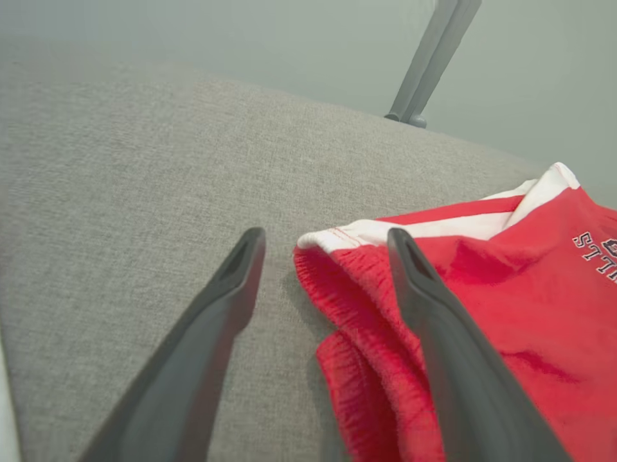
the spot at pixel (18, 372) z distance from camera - 0.111 meters
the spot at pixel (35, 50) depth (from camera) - 0.236 meters
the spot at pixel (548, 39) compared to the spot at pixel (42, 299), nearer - the spot at pixel (42, 299)
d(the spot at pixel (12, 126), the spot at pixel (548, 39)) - 0.609 meters
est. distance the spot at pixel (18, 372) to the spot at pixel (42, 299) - 0.028 meters
